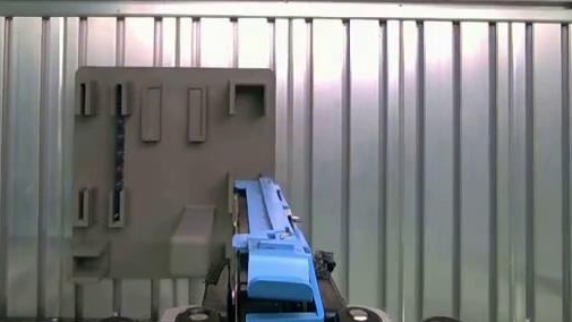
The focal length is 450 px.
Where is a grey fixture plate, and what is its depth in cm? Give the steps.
Position in the image: (173, 170)
Edges: (73, 174), (273, 174)
Size in the image = 273 − 73 = 200 px
True size ≈ 20.6 cm
Distance from the camera = focal length × true size / size in the image = 450 × 20.6 / 200 = 46.4 cm
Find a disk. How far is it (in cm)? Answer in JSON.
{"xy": [270, 247], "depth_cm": 13.8}
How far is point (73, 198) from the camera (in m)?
0.47
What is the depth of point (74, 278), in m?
0.42
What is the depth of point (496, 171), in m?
0.47
